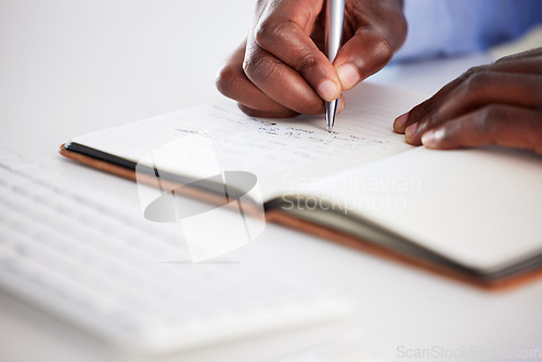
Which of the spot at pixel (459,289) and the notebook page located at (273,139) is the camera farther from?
The notebook page located at (273,139) is deeper.
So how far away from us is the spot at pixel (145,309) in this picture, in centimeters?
It's about 36.9 centimeters away.
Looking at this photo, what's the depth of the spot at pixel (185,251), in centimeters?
It's roughly 40.5 centimeters from the lens.
